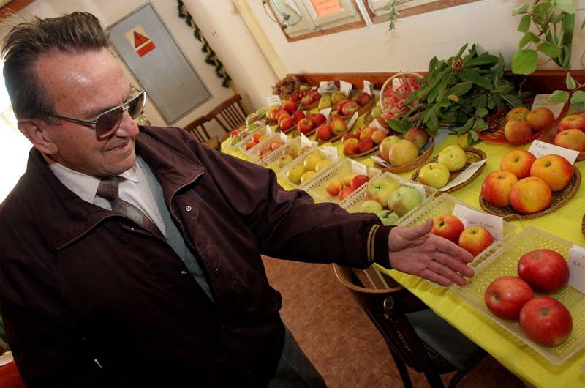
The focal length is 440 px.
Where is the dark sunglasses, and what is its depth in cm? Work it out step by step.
Position in the image: (112, 115)
Endpoints: (49, 115), (145, 102)
Size in the image = sqrt((145 - 49)**2 + (115 - 102)**2) = 97 px
Real size ~ 14.9 cm
Distance = focal length * real size / size in the image = 440 * 14.9 / 97 = 67.6 cm
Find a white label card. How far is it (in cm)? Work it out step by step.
Position in the image: (480, 220)
Endpoints: (453, 209), (503, 230)
Size in the image = sqrt((503 - 453)**2 + (230 - 209)**2) = 54 px
Real size ~ 9.8 cm
Distance = focal length * real size / size in the image = 440 * 9.8 / 54 = 79.9 cm
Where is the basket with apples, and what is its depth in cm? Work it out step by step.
Position in the image: (529, 185)
Endpoints: (480, 197), (580, 174)
Size in the image = sqrt((580 - 480)**2 + (197 - 174)**2) = 103 px
Real size ~ 18.7 cm
Distance = focal length * real size / size in the image = 440 * 18.7 / 103 = 79.9 cm
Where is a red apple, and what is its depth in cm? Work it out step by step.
Position in the image: (545, 321)
Endpoints: (521, 310), (570, 333)
Size in the image = sqrt((570 - 521)**2 + (333 - 310)**2) = 54 px
Real size ~ 7.3 cm
Distance = focal length * real size / size in the image = 440 * 7.3 / 54 = 59.5 cm
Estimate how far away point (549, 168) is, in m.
0.79
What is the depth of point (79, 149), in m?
0.66
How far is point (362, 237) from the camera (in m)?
0.76
